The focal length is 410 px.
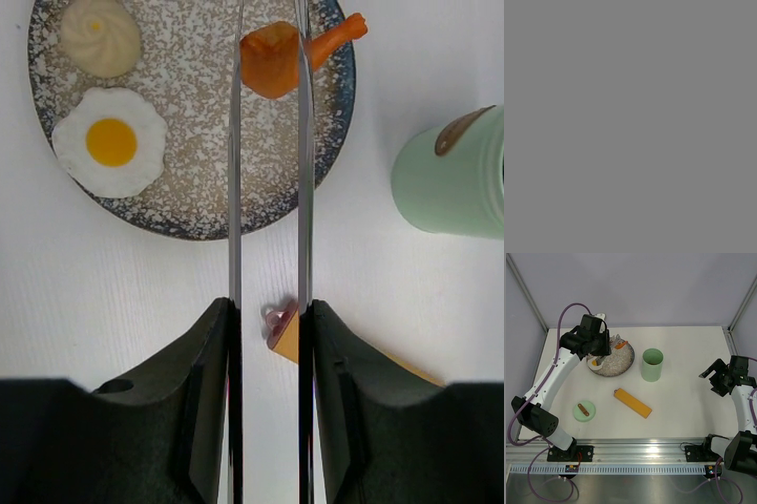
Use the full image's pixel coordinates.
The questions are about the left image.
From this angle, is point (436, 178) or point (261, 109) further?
point (261, 109)

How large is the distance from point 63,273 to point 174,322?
0.108 metres

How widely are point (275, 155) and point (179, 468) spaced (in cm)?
33.6

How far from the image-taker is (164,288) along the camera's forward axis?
0.385 meters

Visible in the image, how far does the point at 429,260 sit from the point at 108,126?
0.325 metres

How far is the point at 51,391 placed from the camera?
0.035m

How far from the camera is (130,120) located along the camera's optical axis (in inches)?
13.82

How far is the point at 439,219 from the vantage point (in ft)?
1.118

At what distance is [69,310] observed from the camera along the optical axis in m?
0.380

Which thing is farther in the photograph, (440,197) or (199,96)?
(199,96)

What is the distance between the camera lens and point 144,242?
0.378 meters

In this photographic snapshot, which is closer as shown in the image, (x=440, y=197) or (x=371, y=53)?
(x=440, y=197)

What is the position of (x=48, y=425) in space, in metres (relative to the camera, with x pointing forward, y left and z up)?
(0.033, 0.016, -0.014)

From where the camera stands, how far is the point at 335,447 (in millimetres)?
75

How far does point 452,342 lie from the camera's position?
42.0 centimetres

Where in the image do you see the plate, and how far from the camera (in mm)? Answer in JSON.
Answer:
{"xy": [206, 215], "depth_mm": 371}

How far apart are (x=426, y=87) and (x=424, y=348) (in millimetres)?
263

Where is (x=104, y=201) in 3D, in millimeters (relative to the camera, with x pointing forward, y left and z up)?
(354, 124, 43)
